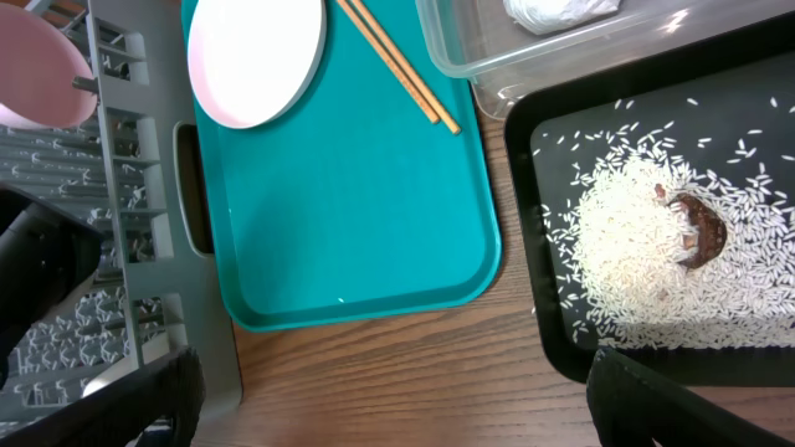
**How should I move, left or right, to get my gripper in line with the teal tray at (x=354, y=217)?**
left

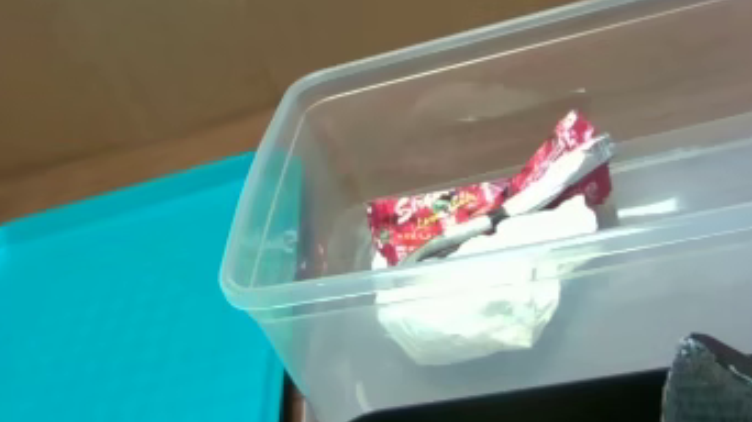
**How should I move, left or right, to get my gripper in line with the teal tray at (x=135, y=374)?**
left

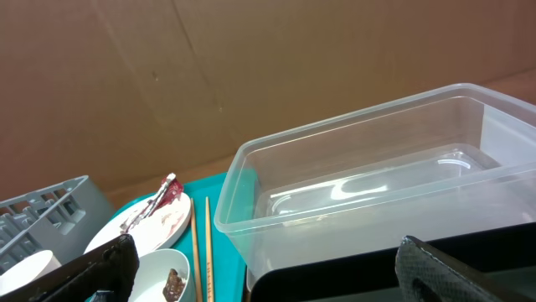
**How should I move, left or right, to get my gripper in line with the chopstick at (x=193, y=217)?**
left

